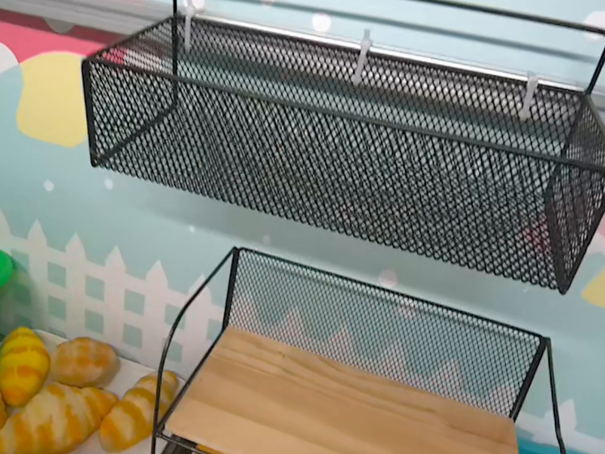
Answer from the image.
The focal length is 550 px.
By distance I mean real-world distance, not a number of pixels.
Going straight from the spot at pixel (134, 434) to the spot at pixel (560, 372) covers 459 mm.
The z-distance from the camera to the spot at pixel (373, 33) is 520 mm.
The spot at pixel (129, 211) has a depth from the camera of 650 mm.
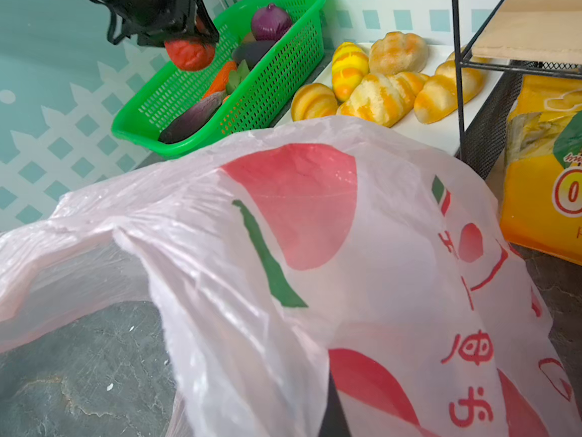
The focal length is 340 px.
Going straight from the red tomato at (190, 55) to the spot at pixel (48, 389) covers 439 mm.
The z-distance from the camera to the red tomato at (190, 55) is 488 mm.
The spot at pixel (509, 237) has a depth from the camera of 229 mm.
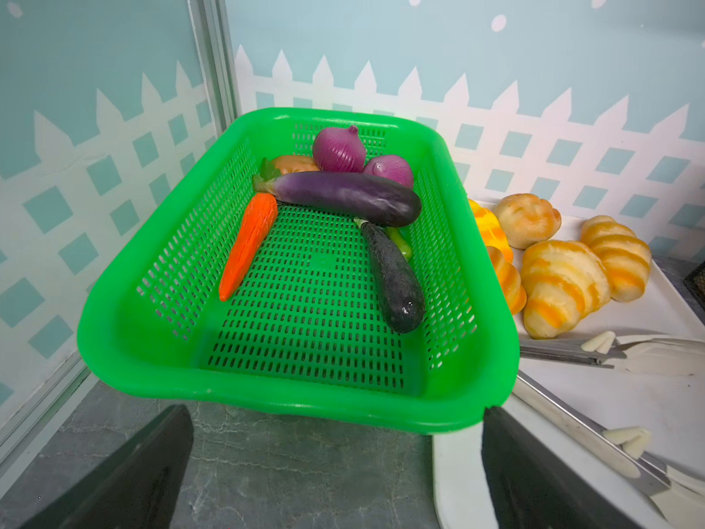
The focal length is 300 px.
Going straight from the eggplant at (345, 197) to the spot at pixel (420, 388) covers 202 mm.
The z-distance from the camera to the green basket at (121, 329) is 173 mm.
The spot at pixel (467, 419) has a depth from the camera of 150 mm.
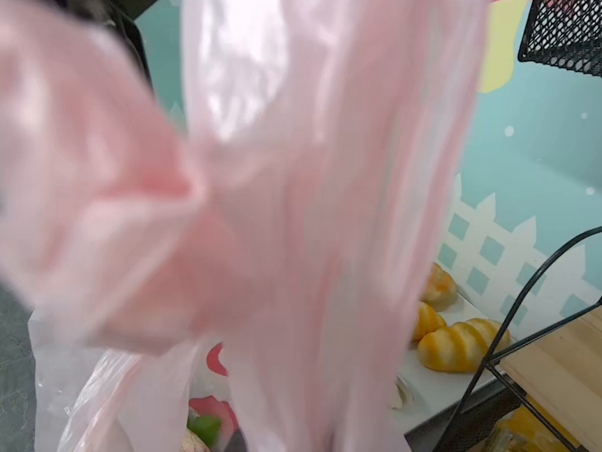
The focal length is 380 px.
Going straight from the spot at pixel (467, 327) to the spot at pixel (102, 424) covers 431 mm.
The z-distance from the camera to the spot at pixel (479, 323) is 475 mm.
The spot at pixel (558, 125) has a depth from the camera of 432 mm.
